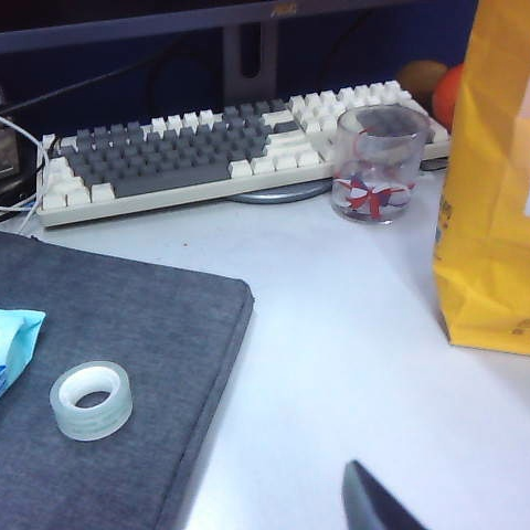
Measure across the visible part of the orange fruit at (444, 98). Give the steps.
Actual size ≈ 5.5 cm
Edge pixels: (440, 122), (450, 69)
Apparent size = sqrt((450 - 440)^2 + (122 - 69)^2) = 54 px
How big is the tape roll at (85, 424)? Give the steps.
Actual size ≈ 4.4 cm
Edge pixels: (54, 413), (129, 388)
Apparent size = sqrt((129 - 54)^2 + (413 - 388)^2) = 79 px
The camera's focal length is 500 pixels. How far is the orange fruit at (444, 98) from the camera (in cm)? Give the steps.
Distance from the camera = focal length * actual size / apparent size = 500 * 5.5 / 54 = 50.9 cm
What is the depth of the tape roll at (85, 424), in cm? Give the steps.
Distance from the camera = focal length * actual size / apparent size = 500 * 4.4 / 79 = 27.8 cm
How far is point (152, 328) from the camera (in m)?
0.36
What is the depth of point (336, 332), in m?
0.37
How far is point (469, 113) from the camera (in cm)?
29.5
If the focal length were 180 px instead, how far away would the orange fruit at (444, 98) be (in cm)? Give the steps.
Distance from the camera = focal length * actual size / apparent size = 180 * 5.5 / 54 = 18.3 cm
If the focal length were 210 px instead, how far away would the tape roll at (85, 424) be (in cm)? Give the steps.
Distance from the camera = focal length * actual size / apparent size = 210 * 4.4 / 79 = 11.7 cm
